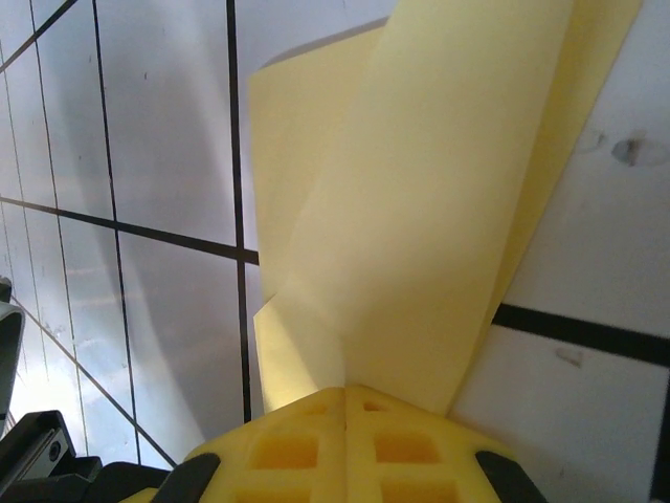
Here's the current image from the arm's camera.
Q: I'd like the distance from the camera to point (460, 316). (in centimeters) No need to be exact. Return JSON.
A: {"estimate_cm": 7}
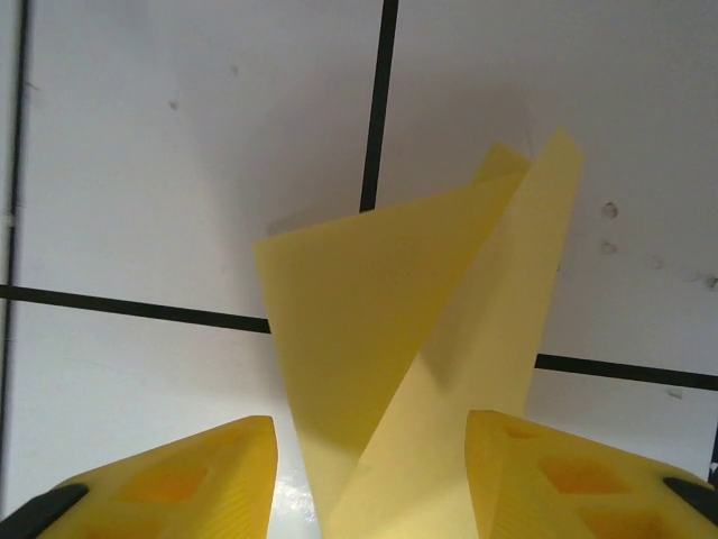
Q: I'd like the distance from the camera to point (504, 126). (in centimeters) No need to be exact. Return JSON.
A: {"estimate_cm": 11}
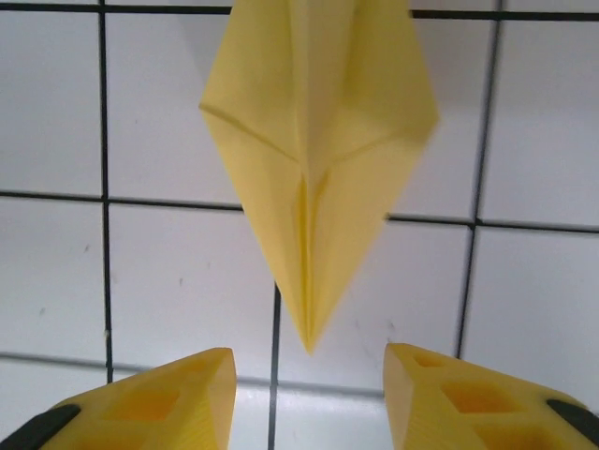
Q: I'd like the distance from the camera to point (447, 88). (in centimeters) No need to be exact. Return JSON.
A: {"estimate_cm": 18}
